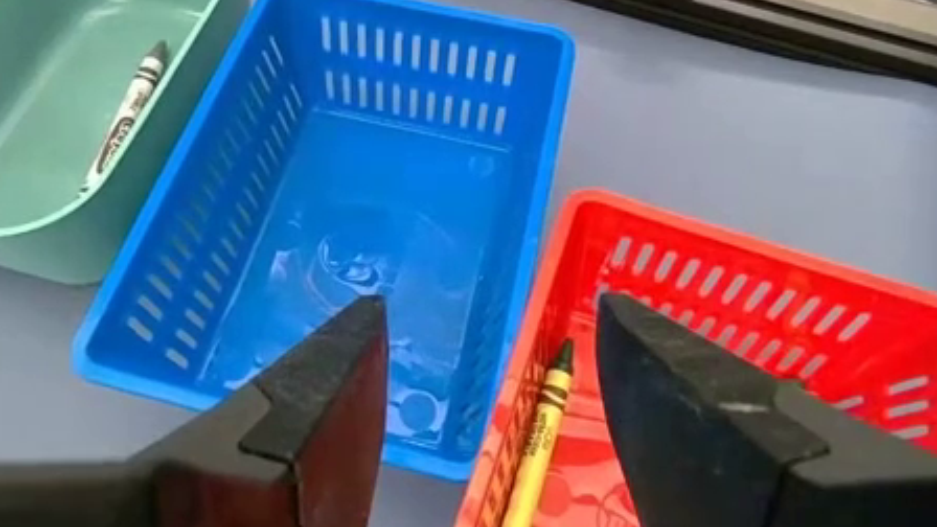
If the camera were level and pointing due north, would the red basket near column 846, row 304 be toward the east or west? east
For a grab at the centre of this view, which way should the robot correct to get the red basket near column 846, row 304, right or left? right
